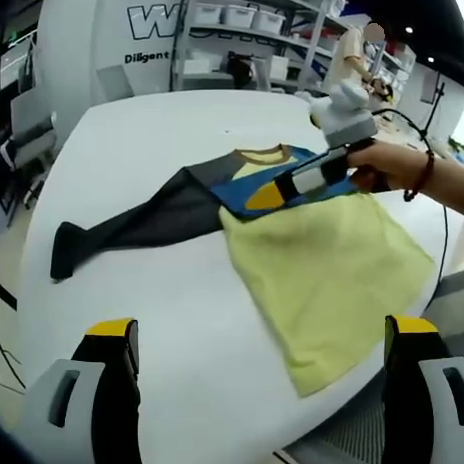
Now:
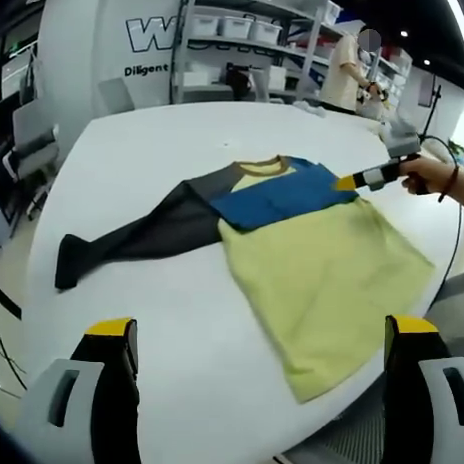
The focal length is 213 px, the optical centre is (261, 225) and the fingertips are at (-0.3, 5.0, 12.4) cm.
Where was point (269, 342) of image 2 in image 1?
[270, 333]
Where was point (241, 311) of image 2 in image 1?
[242, 302]
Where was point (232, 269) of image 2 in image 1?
[233, 258]
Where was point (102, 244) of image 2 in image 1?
[100, 232]
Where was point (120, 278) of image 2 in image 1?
[118, 267]
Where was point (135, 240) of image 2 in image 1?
[135, 227]
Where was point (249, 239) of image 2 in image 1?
[250, 228]
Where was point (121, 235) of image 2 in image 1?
[120, 222]
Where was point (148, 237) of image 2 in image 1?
[148, 224]
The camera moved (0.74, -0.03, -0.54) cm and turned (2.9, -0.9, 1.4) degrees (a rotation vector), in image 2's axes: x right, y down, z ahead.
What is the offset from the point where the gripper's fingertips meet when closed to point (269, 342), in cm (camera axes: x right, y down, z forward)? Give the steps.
In image 1: (270, 333)
Lens distortion: too large to triangulate
Depth by eye ≈ 20.3 cm
Right of the camera ≈ 0.8 cm
Down from the camera ≈ 12.5 cm
Offset = (right, down, depth) - fingertips = (0.8, 12.5, 20.3) - (-0.3, 5.0, 12.4) = (1.1, 7.5, 7.9) cm
Would the fingertips close on that exact spot? no
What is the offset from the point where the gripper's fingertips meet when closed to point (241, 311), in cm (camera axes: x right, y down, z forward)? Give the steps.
In image 1: (242, 302)
Lens distortion: small
With the camera's turn undone = (242, 302) rotated by (-2.9, 0.9, -1.4) degrees = (247, 315)
Shift in x = 247 - 241 = 6 px, too small to triangulate
Depth by eye ≈ 22.5 cm
Right of the camera ≈ -2.3 cm
Down from the camera ≈ 9.6 cm
Offset = (right, down, depth) - fingertips = (-2.3, 9.6, 22.5) - (-0.3, 5.0, 12.4) = (-2.0, 4.6, 10.1) cm
Would the fingertips close on that exact spot? no
